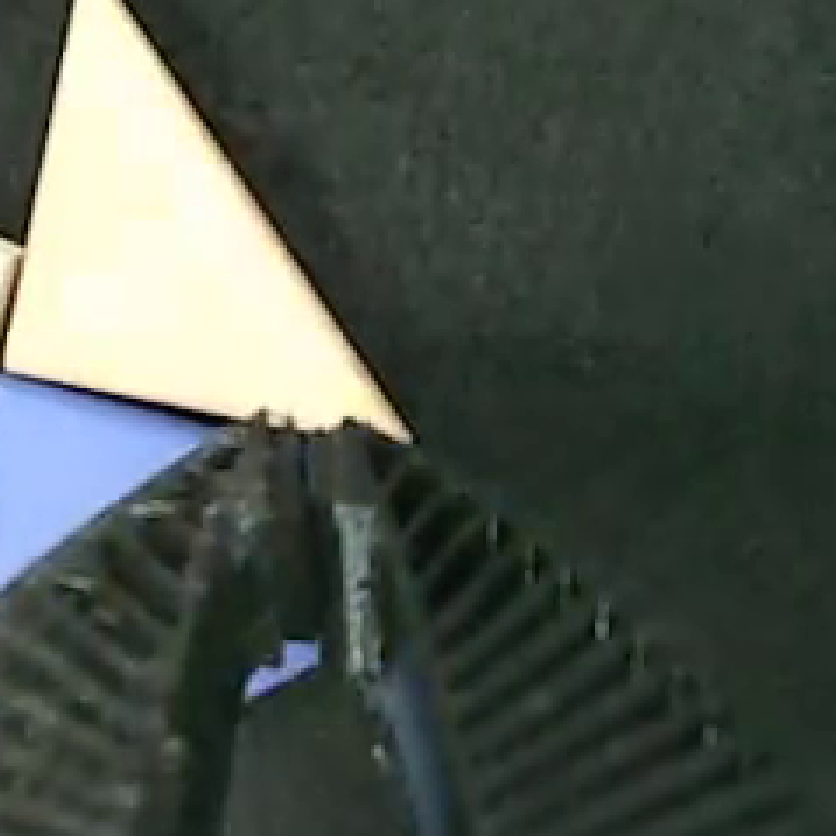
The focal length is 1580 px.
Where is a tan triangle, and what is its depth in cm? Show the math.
Pixel: (162, 292)
Opposite edges: (5, 359), (250, 197)
Apparent span = √((250 − 5)² + (359 − 197)²) = 294 px
Physical span ≈ 2.5 cm
Depth = focal length × physical span ÷ apparent span = 1580 × 2.5 ÷ 294 = 13.4 cm
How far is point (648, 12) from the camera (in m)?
0.140
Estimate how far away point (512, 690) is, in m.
0.099
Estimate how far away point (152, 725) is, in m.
0.095
